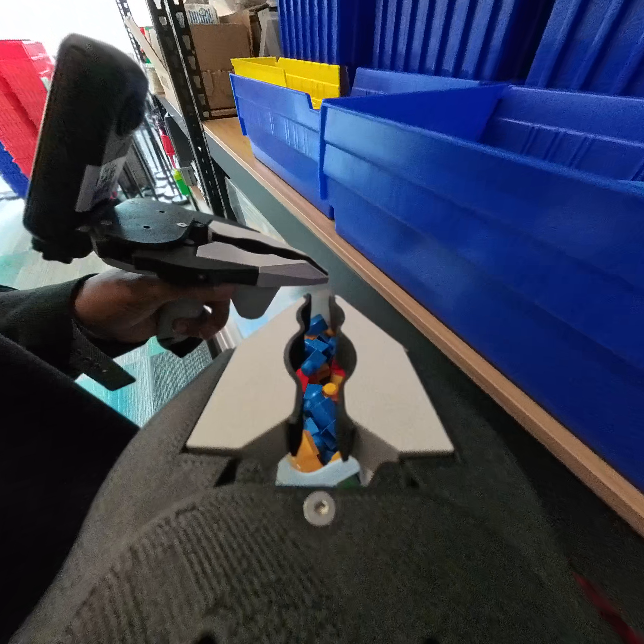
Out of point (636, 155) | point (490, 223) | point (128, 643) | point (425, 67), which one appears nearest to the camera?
point (128, 643)

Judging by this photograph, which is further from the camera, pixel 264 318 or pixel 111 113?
pixel 264 318

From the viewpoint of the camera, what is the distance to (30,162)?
8.351 ft

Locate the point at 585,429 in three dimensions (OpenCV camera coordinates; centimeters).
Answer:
(12.1, 4.9, 12.4)

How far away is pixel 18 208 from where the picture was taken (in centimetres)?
302.5

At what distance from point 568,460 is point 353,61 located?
0.609 m

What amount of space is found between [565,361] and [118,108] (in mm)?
241

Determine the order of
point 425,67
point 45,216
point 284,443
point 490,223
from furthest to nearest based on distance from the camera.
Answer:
point 425,67
point 45,216
point 490,223
point 284,443

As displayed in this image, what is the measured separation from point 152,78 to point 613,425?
143.4cm

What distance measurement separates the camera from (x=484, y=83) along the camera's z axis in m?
0.297

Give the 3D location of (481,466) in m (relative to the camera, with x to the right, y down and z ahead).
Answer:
(0.036, 0.032, 0.061)

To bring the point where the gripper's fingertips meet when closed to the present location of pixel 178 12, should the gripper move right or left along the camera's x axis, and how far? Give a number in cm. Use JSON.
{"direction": "left", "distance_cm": 27.7}

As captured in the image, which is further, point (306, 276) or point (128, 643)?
point (306, 276)

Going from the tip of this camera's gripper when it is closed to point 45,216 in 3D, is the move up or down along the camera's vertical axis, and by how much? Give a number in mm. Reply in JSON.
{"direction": "up", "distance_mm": 45}

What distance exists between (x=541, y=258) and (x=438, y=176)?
0.062 m

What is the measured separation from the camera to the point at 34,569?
146mm

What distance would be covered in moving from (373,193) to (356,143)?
0.033m

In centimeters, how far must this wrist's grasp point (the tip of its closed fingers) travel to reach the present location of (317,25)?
57.1

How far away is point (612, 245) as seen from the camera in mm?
88

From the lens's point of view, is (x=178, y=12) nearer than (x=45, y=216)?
No

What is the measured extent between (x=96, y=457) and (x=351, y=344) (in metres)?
0.212

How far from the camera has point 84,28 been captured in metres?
2.847

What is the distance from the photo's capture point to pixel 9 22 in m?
2.669

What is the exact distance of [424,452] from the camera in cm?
6.4

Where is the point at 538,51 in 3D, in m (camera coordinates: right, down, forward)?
(0.209, -0.261, 0.261)

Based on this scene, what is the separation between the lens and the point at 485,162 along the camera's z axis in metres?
0.113

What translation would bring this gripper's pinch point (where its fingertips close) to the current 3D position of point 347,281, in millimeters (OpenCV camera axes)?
(24, -24, 106)
